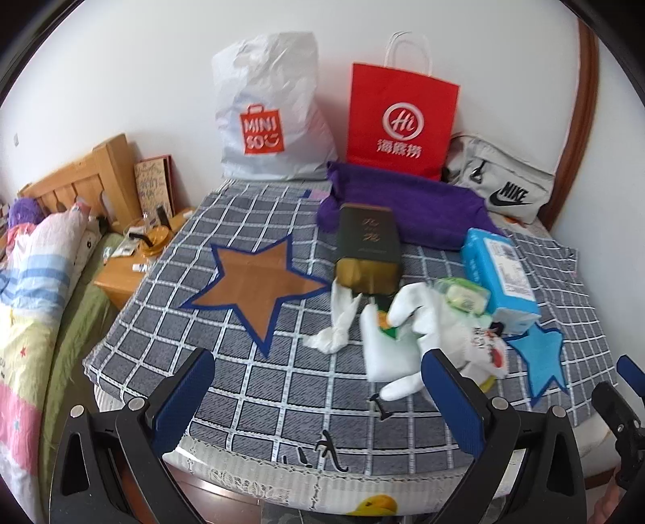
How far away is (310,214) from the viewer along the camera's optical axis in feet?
1.39

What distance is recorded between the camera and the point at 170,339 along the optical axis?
24.9cm

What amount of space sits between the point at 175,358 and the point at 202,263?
15.1cm

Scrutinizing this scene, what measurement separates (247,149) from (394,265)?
0.37m

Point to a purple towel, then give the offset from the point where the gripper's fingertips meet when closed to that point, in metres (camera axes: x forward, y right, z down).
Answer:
(407, 206), offset (0.330, 0.179, -0.183)

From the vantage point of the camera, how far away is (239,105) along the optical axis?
363 mm

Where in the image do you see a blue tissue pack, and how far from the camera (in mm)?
[500, 274], 271 mm

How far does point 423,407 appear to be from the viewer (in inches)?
8.56

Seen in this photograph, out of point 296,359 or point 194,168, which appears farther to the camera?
point 194,168

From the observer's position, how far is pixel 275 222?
0.41 metres

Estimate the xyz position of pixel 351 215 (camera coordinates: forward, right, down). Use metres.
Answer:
(0.325, 0.044, -0.087)

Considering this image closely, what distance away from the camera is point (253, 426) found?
200 millimetres

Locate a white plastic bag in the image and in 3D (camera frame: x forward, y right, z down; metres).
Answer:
[397, 343], at (0.220, 0.074, 0.059)

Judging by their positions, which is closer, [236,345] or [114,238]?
[236,345]

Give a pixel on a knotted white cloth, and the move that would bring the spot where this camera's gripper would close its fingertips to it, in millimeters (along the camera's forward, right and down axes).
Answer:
(337,323), offset (133, 20, 11)

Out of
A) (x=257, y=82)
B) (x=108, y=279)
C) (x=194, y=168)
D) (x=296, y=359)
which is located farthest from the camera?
(x=194, y=168)

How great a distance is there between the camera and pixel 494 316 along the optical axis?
25.2 centimetres

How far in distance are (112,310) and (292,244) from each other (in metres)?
0.67

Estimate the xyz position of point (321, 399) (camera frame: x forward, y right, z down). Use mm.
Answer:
(224, 2, 117)

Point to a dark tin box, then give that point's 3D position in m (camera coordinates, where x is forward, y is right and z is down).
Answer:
(367,246), at (0.283, 0.056, -0.039)

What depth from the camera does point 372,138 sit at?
0.46 metres

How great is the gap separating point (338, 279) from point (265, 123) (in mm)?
320

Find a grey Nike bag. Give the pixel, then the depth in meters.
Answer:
(500, 186), 0.446 meters
